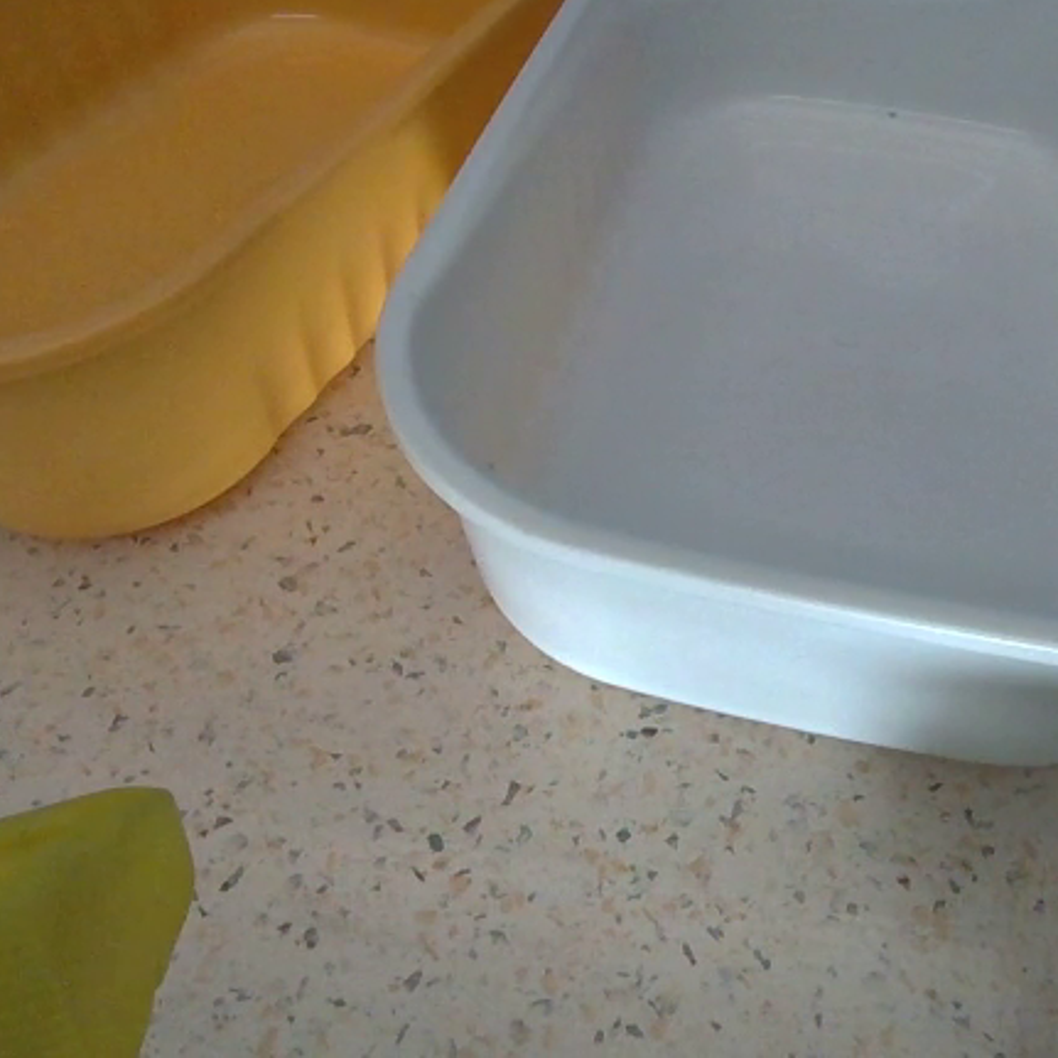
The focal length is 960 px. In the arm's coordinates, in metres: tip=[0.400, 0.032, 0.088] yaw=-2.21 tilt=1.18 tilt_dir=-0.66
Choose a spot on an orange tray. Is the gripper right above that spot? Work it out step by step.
Orange tray: at (168, 119)
Where the gripper would land: (638, 1020)
Gap right in the image ≈ -0.149 m
Gap up in the image ≈ 0.248 m
Image right, in the arm's axes = (cos(yaw), sin(yaw)) = (cos(-2.21), sin(-2.21)) = (-0.597, -0.803)
Image up, in the arm's axes = (-sin(yaw), cos(yaw)) = (0.803, -0.597)
Move = gap right × image right + gap up × image up = -0.149 × (-0.597, -0.803) + 0.248 × (0.803, -0.597) = (0.288, -0.028) m
New position = tip + move = (0.400, 0.032) + (0.288, -0.028) = (0.688, 0.004) m
Length of the move = √(0.288² + (-0.028)²) = 0.289 m
Lined up (within 0.02 m)? 0.289 ≥ 0.02, so no
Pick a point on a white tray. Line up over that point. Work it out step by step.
White tray: at (882, 369)
Where the gripper would land: (638, 1020)
Gap right in the image ≈ 0.061 m
Gap up in the image ≈ 0.145 m
Image right, in the arm's axes = (cos(yaw), sin(yaw)) = (cos(-2.21), sin(-2.21)) = (-0.597, -0.803)
Image up, in the arm's axes = (-sin(yaw), cos(yaw)) = (0.803, -0.597)
Move = gap right × image right + gap up × image up = 0.061 × (-0.597, -0.803) + 0.145 × (0.803, -0.597) = (0.080, -0.136) m
New position = tip + move = (0.400, 0.032) + (0.080, -0.136) = (0.480, -0.104) m
Length of the move = √(0.080² + (-0.136)²) = 0.158 m
Lined up to begin with (within 0.02 m)? 0.158 ≥ 0.02, so no
